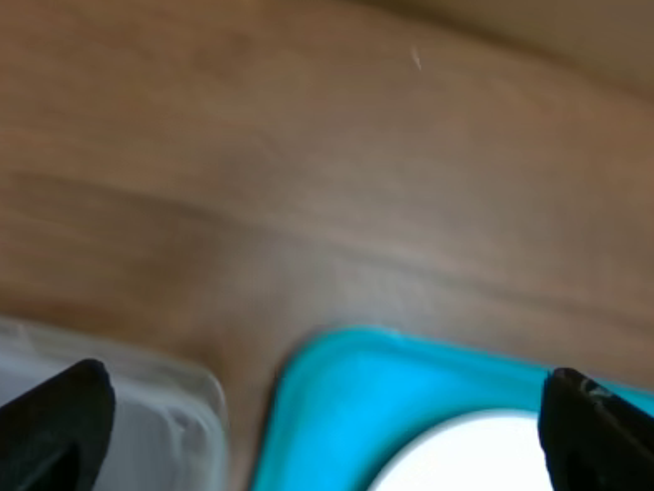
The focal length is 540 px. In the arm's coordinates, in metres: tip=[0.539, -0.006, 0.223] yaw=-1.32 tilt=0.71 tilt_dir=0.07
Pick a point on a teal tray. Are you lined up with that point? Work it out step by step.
Teal tray: at (373, 383)
Where the gripper would land, going straight down: (263, 349)
Offset right in the picture ≈ 0.063 m
Offset up in the picture ≈ -0.018 m
Picture right, in the arm's axes = (cos(yaw), sin(yaw)) = (cos(-1.32), sin(-1.32)) = (0.248, -0.969)
Picture up, in the arm's axes = (-sin(yaw), cos(yaw)) = (0.969, 0.248)
Move = offset right × picture right + offset up × picture up = 0.063 × (0.248, -0.969) + (-0.018) × (0.969, 0.248) = (-0.002, -0.066) m
Target = tip + move = (0.539, -0.006) + (-0.002, -0.066) = (0.537, -0.072) m
Distance to move = √((-0.002)² + (-0.066)²) = 0.066 m
Lined up (within 0.02 m)? 0.066 ≥ 0.02, so no
